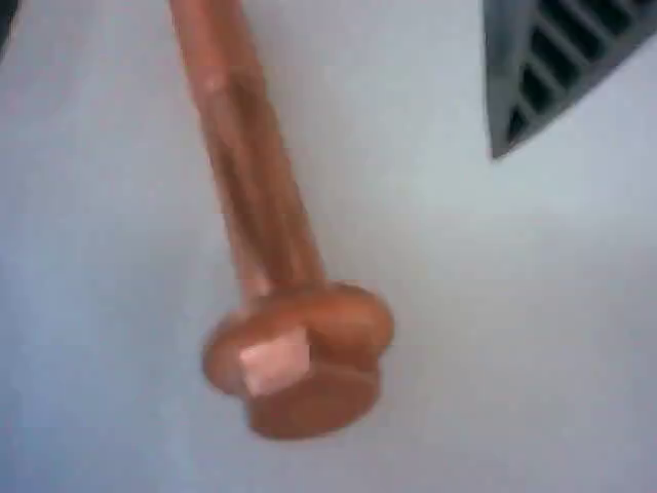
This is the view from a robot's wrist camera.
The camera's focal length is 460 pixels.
<question>For this image, determine the depth of the surface at x=654, y=108.</question>
<answer>0.131 meters</answer>
